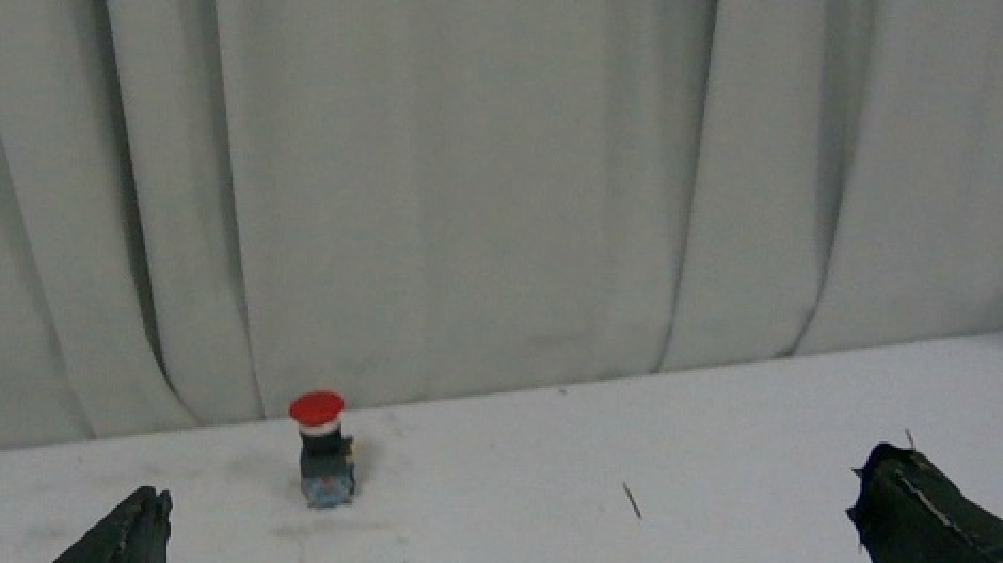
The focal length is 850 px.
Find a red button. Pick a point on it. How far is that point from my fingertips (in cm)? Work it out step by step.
Where the fingertips would meet: at (477, 491), depth ≈ 10.0 cm
Red button: at (316, 408), depth ≈ 57.9 cm
Forward = object depth − fingertip depth = 57.9 − 10.0 = 47.9 cm
Right of the fingertips ≈ -7.2 cm
Down from the fingertips ≈ 5.1 cm
Straight-line distance = √(forward² + right² + down²) = √(47.9² + (-7.2)² + 5.1²) = 48.7 cm
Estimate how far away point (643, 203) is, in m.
0.640
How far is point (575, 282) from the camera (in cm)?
66.4
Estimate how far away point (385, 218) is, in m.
0.624
